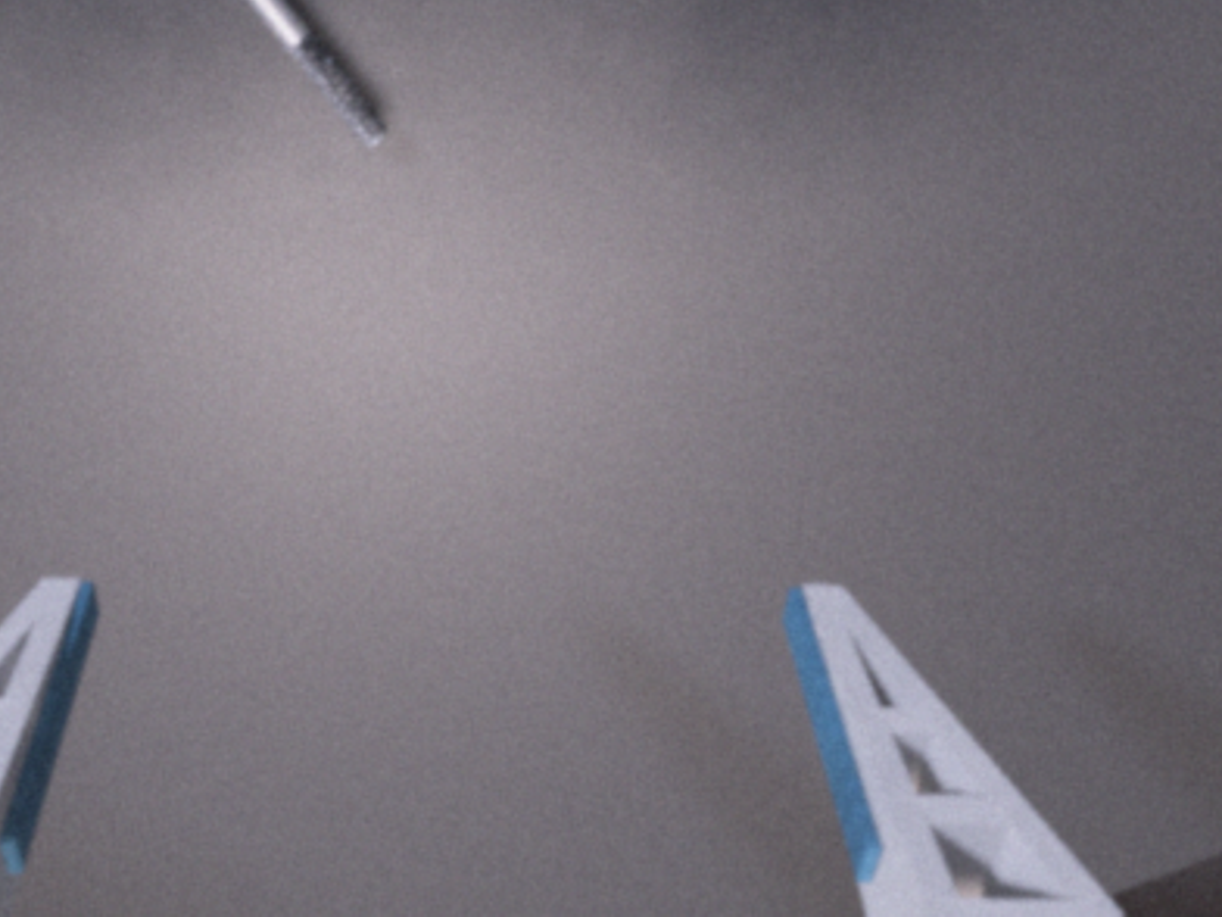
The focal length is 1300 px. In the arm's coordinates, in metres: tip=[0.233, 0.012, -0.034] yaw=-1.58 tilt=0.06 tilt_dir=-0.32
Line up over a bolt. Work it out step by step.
Bolt: at (291, 29)
Where the gripper would land: (433, 294)
Gap right in the image ≈ -0.017 m
Gap up in the image ≈ 0.040 m
Image right, in the arm's axes = (cos(yaw), sin(yaw)) = (cos(-1.58), sin(-1.58)) = (-0.009, -1.000)
Image up, in the arm's axes = (-sin(yaw), cos(yaw)) = (1.000, -0.009)
Move = gap right × image right + gap up × image up = -0.017 × (-0.009, -1.000) + 0.040 × (1.000, -0.009) = (0.040, 0.017) m
Target = tip + move = (0.233, 0.012) + (0.040, 0.017) = (0.273, 0.029) m
Distance to move = √(0.040² + 0.017²) = 0.043 m
Lined up to begin with (within 0.02 m)? 0.043 ≥ 0.02, so no
